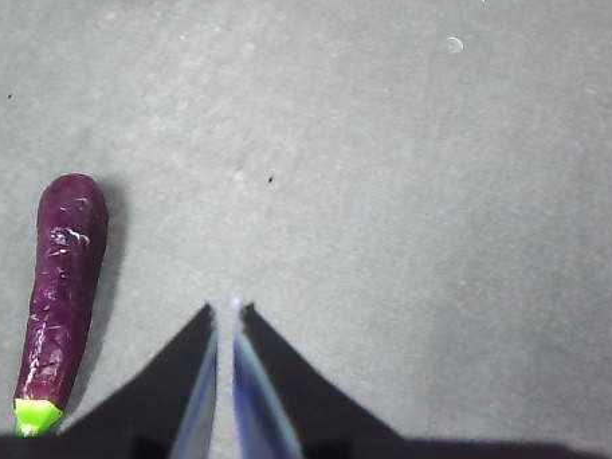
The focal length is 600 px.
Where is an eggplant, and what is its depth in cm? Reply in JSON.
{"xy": [74, 212], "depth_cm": 37.0}
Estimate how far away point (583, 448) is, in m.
0.33
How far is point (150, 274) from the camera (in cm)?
39.1
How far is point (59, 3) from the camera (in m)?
0.51
